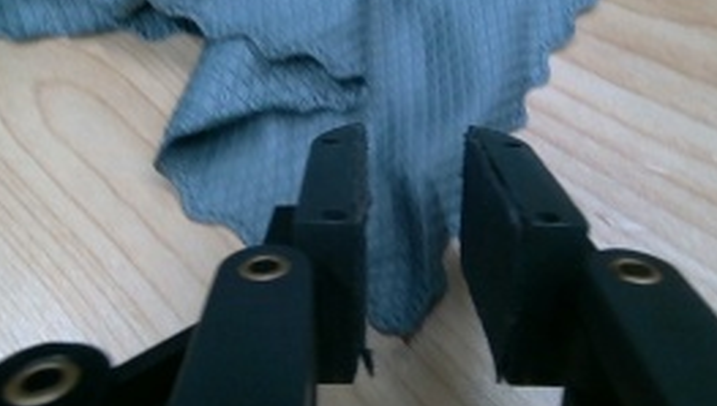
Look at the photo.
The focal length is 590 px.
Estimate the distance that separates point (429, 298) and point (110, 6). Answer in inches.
About 3.8 inches.
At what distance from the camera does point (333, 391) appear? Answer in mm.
About 105 millimetres.
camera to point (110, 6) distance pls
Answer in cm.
About 13.1 centimetres.
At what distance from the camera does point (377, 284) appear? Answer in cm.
About 9.9 centimetres.
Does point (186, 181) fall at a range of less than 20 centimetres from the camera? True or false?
True.
